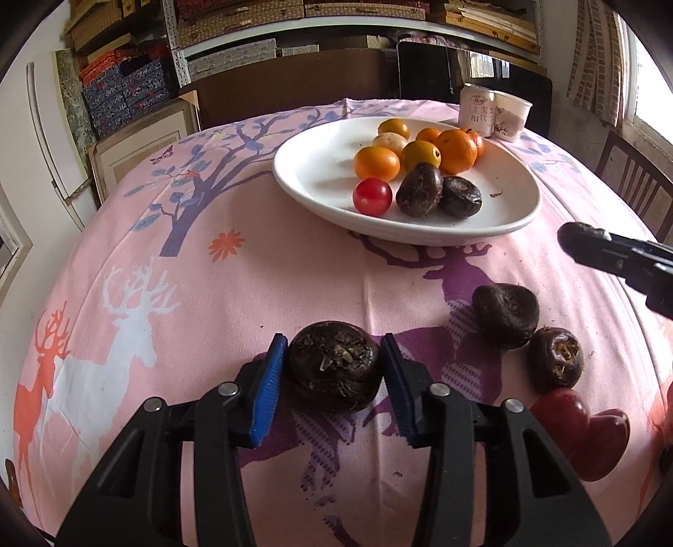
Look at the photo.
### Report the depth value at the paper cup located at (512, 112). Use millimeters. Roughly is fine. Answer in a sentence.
Judging by eye, the paper cup located at (512, 112) is 285 mm from the camera.

